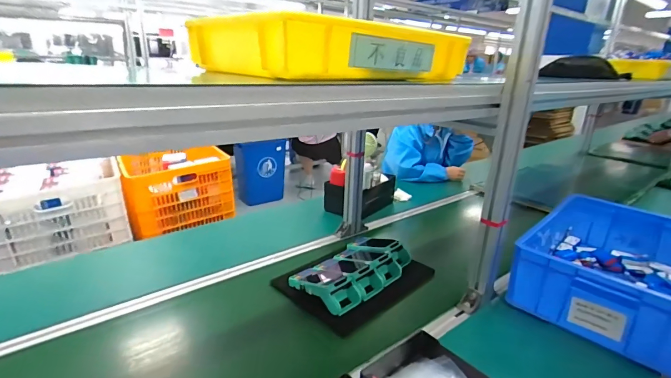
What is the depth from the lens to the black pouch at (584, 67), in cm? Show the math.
Edges: (538, 71), (631, 74)
Actual size parallel to the image plane ≈ 35.2 cm
Size in pixels = sqrt((631 - 538)^2 + (74 - 71)^2) = 93 px
Focal length ≈ 370 px
Distance = focal length * actual size / size in pixels = 370 * 35.2 / 93 = 140.0 cm
